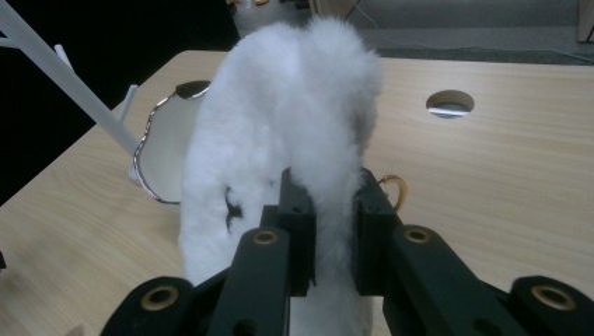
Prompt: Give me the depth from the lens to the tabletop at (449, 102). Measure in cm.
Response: It's 36.5 centimeters away.

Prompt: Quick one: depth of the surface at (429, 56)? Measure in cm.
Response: Close to 143.0 centimeters.

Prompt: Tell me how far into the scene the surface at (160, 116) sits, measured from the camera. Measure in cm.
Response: Roughly 27.2 centimeters.

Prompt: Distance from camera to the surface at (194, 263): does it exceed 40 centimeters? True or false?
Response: False

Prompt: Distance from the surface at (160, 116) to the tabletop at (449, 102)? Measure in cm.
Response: Close to 32.1 centimeters.

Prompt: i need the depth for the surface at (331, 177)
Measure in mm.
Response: I'd say 86 millimeters.

